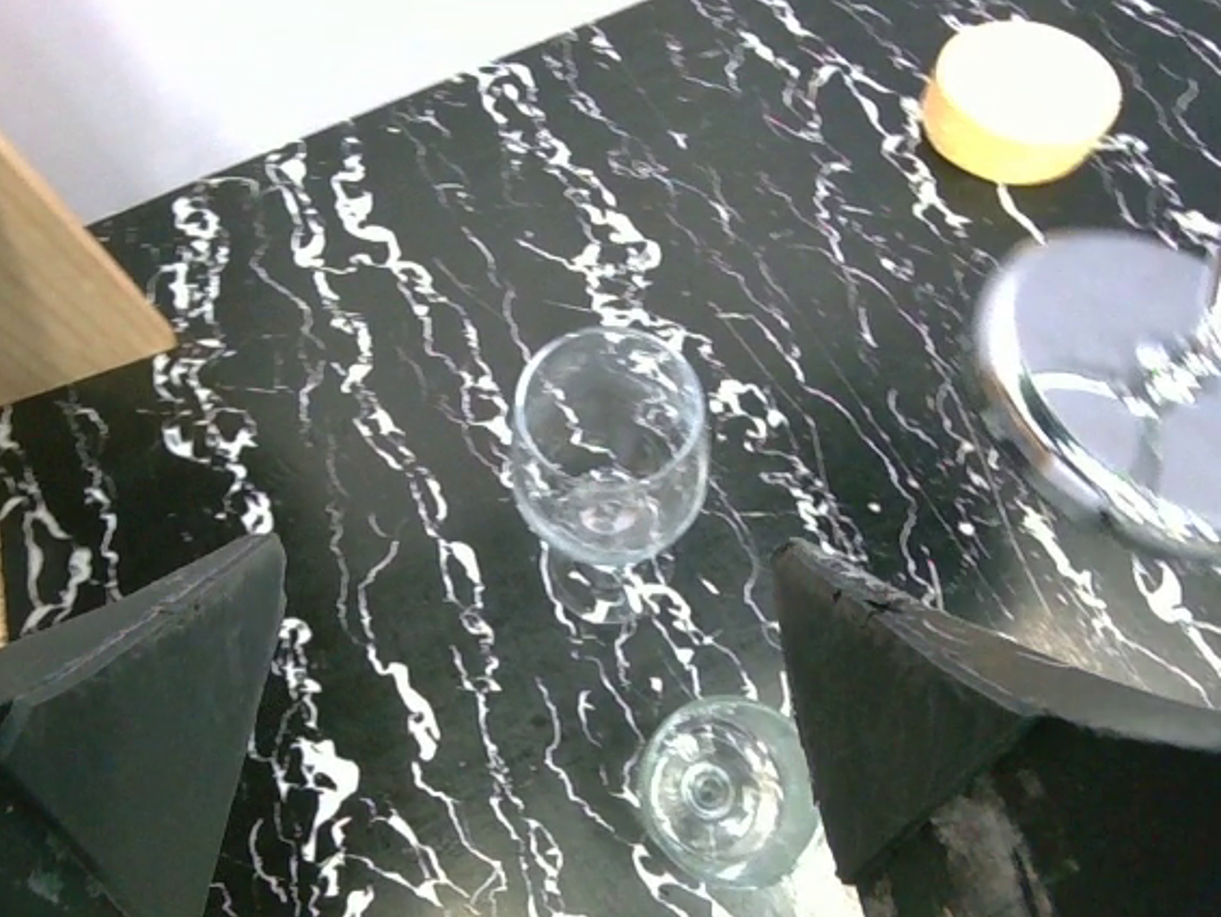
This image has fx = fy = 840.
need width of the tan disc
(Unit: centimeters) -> Approx. 11.0 cm
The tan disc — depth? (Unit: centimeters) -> Approx. 51.9 cm
